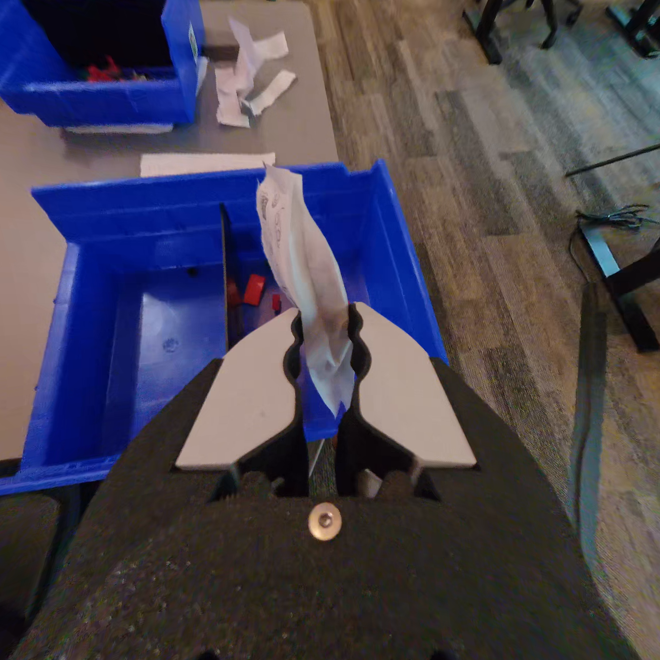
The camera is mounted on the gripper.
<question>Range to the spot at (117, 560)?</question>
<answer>4.8 centimetres.</answer>
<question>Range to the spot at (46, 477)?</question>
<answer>15.2 centimetres.</answer>
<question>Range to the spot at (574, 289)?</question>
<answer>113.2 centimetres.</answer>
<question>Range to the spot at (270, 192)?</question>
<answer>12.1 centimetres.</answer>
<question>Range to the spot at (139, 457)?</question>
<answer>6.4 centimetres.</answer>
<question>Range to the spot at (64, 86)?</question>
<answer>31.5 centimetres.</answer>
